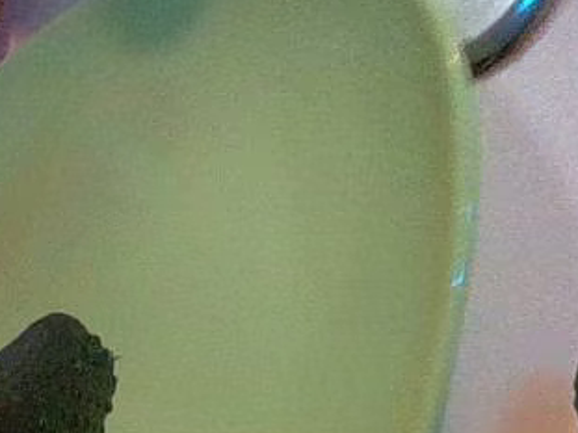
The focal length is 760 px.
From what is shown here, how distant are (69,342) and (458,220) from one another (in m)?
0.074

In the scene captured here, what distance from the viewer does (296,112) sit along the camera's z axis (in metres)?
0.167

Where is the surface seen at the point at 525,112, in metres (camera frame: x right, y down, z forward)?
(0.045, -0.019, 0.147)

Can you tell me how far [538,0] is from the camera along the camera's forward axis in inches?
5.93

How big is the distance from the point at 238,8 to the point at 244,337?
3.24 inches

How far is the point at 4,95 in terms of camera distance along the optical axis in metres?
0.250

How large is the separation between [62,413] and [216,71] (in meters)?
0.123

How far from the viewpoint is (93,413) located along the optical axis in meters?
0.092

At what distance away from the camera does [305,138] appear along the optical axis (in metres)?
0.163

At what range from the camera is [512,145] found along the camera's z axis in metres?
0.146

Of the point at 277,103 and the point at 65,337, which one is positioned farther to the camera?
the point at 277,103

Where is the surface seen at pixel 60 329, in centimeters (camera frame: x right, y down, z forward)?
(-2.8, 1.4, 9.1)

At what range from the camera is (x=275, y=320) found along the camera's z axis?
0.501 feet

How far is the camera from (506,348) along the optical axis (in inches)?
5.22

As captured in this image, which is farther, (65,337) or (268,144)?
(268,144)

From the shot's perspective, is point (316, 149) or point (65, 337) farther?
point (316, 149)

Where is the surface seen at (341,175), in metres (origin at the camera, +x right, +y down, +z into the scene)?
(0.010, -0.008, 0.153)

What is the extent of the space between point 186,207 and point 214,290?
0.027 metres

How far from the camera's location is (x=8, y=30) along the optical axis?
0.960 feet

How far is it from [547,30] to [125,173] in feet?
0.368

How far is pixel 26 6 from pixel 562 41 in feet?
0.693
